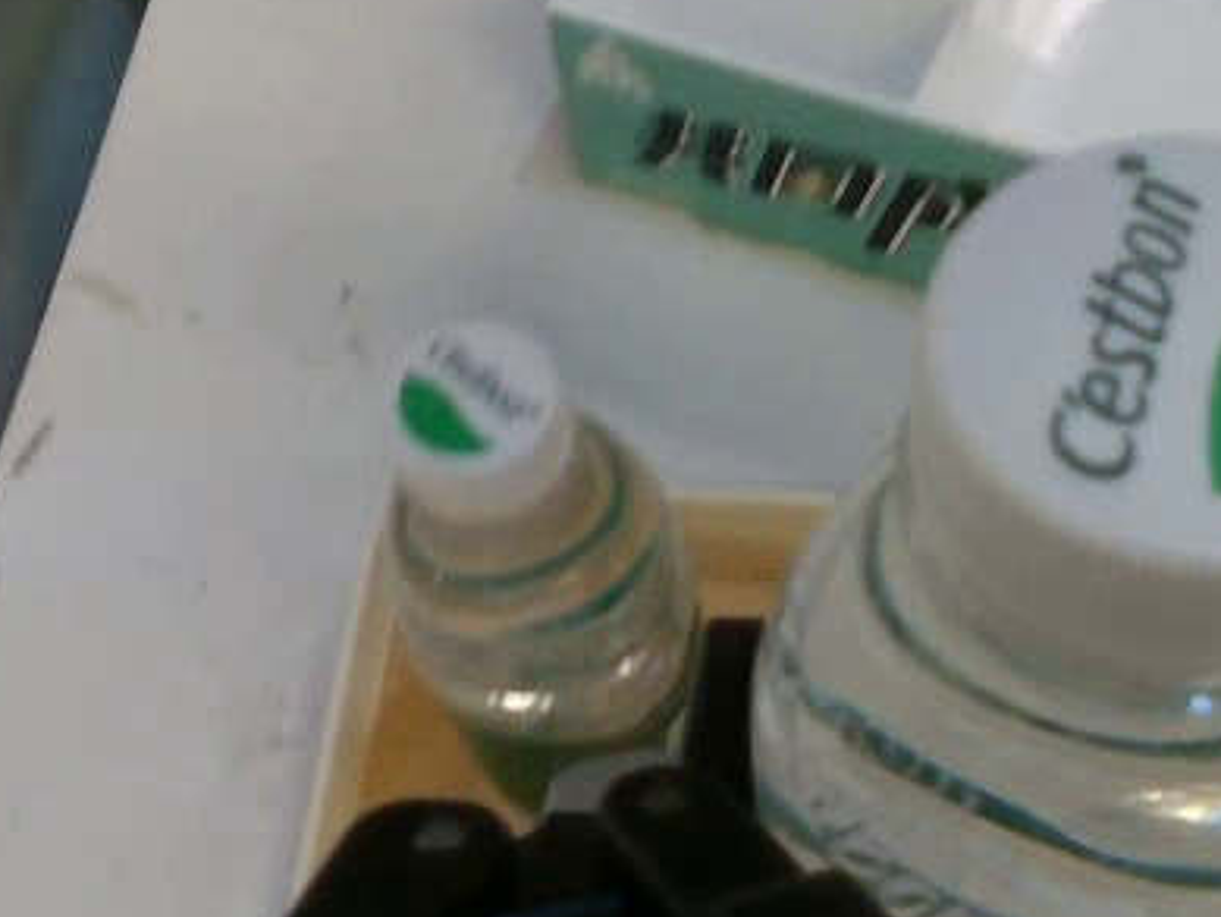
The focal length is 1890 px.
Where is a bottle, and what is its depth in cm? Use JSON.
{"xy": [528, 551], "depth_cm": 33.3}
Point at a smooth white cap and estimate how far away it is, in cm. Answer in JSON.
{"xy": [481, 409], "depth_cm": 31.3}
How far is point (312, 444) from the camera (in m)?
0.54
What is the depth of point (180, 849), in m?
0.49
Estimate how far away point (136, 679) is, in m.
0.51
